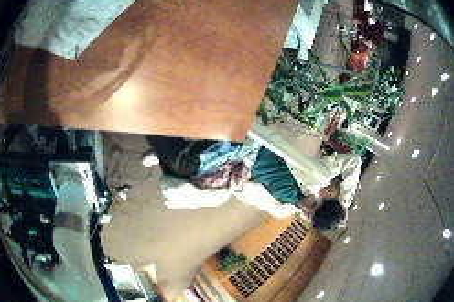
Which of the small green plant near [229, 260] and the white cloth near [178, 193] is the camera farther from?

The small green plant.

